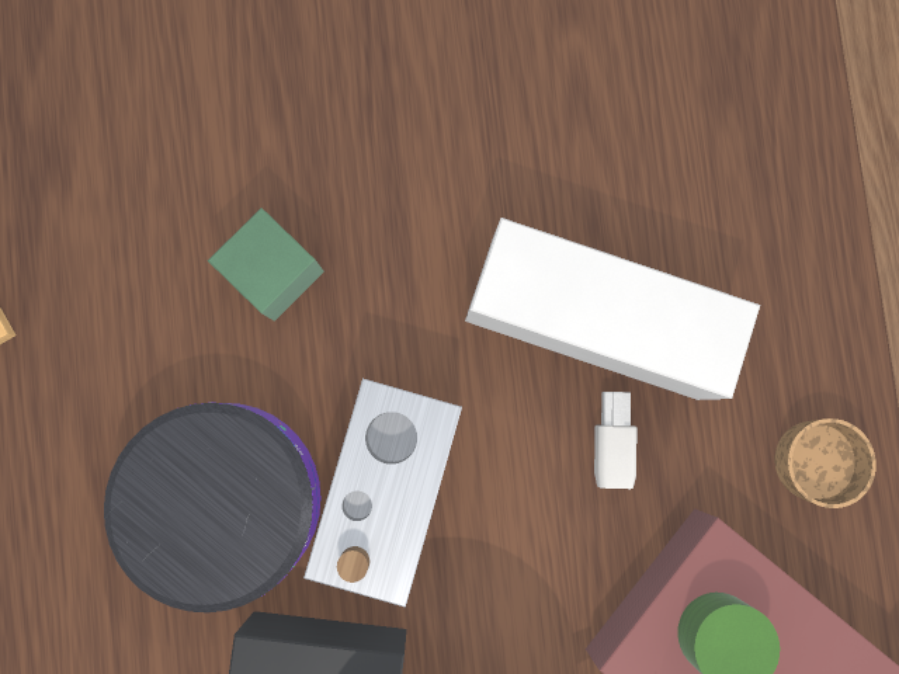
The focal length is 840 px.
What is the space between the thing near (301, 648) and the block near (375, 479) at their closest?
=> 1.9 centimeters
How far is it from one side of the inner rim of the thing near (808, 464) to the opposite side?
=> 3.5 centimeters
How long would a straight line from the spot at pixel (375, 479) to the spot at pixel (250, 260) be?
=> 10.6 centimeters
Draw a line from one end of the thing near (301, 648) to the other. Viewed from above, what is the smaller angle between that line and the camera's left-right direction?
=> 7°
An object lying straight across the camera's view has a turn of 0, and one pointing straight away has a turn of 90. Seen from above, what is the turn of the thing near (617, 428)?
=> 88°
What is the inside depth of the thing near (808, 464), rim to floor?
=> 1.3 centimeters
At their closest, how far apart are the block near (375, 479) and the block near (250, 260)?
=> 5.0 centimeters
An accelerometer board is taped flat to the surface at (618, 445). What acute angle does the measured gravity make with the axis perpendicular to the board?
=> 0°
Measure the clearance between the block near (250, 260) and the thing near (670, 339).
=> 6.8 centimeters
